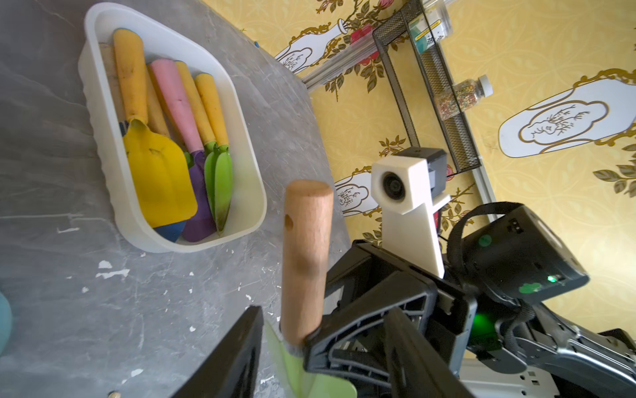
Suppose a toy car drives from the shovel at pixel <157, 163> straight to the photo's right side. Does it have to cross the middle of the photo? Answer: yes
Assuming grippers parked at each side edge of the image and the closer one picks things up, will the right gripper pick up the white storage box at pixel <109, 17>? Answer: no
